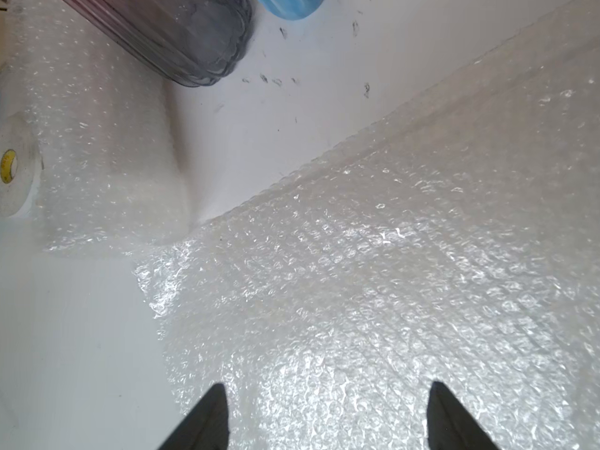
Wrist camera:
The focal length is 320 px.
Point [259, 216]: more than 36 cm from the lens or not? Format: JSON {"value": false}
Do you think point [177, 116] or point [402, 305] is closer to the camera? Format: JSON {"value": "point [402, 305]"}
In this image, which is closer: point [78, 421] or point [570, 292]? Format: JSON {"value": "point [570, 292]"}
